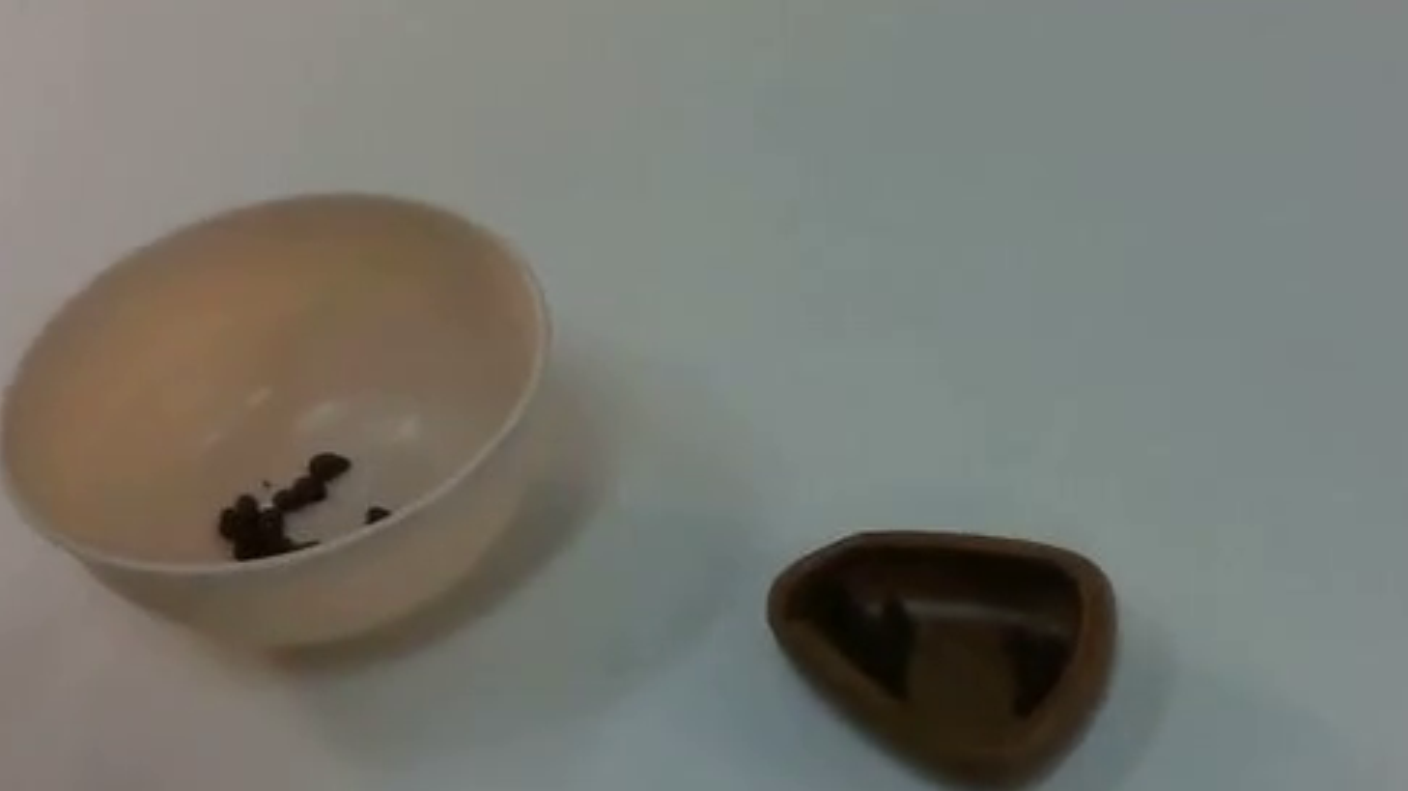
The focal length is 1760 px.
Between the bowl and the cup, which is nearer the lens? cup
Would you mind estimating how wide the cup is? Use centimetres. Digits only. 8.9
